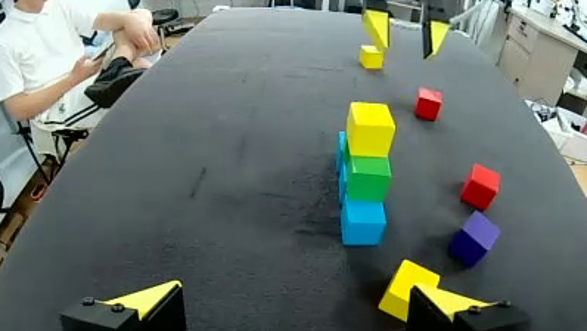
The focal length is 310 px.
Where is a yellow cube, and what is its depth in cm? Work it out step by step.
Location: (370, 126)
Edge pixels: (347, 129), (394, 129)
Apparent span = 394 - 347 = 47 px
Actual span ≈ 3.5 cm
Distance from the camera = focal length * actual span / apparent span = 310 * 3.5 / 47 = 23.1 cm
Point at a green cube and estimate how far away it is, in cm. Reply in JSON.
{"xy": [366, 173], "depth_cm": 22.3}
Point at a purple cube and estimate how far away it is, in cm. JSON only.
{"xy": [475, 240], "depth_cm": 21.6}
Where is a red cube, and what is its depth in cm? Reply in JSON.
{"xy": [481, 188], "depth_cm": 26.4}
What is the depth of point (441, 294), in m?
0.090
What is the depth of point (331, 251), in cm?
24.4
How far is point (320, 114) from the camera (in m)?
0.381
